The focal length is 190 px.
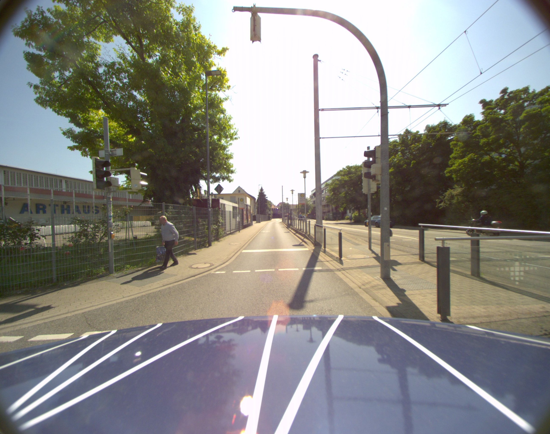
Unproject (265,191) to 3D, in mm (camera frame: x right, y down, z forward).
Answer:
(-3804, -10195, 70463)

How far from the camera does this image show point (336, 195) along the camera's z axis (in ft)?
141

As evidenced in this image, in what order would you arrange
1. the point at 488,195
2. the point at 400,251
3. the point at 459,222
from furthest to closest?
the point at 459,222 → the point at 488,195 → the point at 400,251

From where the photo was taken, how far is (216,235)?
12.6 m

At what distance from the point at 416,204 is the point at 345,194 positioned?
16.5 m

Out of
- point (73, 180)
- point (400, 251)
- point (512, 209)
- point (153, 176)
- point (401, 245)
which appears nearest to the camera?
point (400, 251)

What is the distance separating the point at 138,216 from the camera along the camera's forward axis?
602 cm

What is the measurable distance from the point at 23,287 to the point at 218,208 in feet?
29.8

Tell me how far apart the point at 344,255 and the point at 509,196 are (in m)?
14.7

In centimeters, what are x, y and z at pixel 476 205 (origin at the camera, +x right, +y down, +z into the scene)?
(1667, -113, 1610)

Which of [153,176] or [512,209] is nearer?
[153,176]

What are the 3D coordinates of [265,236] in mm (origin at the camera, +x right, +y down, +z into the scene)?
(-871, 1497, 16345)

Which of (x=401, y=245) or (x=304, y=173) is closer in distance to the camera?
(x=401, y=245)

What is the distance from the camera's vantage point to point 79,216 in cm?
3117

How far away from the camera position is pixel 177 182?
12.2m

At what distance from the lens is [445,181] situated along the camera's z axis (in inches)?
929

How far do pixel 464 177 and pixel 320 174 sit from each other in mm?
13377

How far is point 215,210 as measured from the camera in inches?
494

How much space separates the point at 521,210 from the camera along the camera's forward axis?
12.7 meters

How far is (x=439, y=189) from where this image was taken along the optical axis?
23656 mm

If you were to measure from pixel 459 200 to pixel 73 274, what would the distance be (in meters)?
25.0

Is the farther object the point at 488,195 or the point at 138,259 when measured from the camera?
the point at 488,195

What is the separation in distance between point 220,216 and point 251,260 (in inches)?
264
